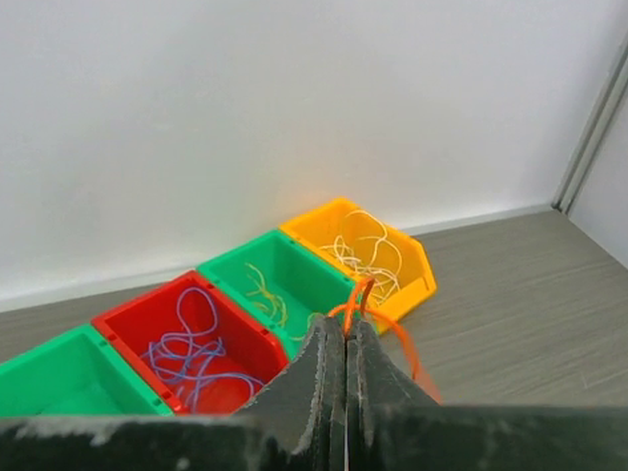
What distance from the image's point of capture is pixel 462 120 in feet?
2.46

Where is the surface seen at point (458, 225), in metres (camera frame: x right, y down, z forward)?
(0.235, -0.016, 0.835)

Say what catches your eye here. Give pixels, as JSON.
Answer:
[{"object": "orange strand", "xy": [357, 301]}]

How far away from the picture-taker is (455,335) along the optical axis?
63.8 centimetres

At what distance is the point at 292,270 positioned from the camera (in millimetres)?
646

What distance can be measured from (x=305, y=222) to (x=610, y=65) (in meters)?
0.55

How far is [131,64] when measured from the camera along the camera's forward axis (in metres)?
0.55

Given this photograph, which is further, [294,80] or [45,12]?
[294,80]

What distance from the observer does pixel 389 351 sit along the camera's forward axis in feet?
2.00

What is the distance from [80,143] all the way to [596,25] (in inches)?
27.65

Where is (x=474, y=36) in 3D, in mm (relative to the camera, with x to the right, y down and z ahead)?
(208, -257, 675)

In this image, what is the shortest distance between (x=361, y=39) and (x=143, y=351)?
0.43 metres

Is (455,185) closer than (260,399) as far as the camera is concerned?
No

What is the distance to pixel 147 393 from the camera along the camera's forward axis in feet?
1.48

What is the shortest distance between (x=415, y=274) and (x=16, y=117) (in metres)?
0.47

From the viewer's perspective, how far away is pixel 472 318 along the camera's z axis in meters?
0.66

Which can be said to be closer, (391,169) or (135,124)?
(135,124)

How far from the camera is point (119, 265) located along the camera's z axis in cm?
68.7
